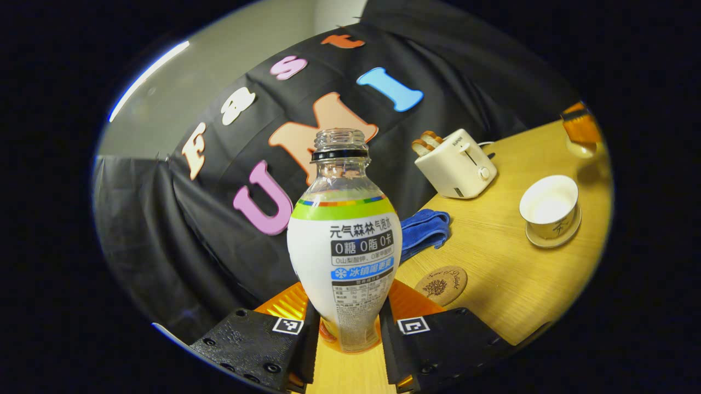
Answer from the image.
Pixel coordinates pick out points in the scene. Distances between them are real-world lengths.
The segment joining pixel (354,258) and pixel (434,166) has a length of 49 cm.
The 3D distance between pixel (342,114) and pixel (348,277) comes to 75 cm.
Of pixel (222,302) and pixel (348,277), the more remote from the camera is pixel (222,302).
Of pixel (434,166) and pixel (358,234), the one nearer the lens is pixel (358,234).
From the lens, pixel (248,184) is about 73 cm away.
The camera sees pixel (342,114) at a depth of 66 cm.
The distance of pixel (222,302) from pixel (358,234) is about 90 cm.
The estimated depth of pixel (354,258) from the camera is 7 cm.
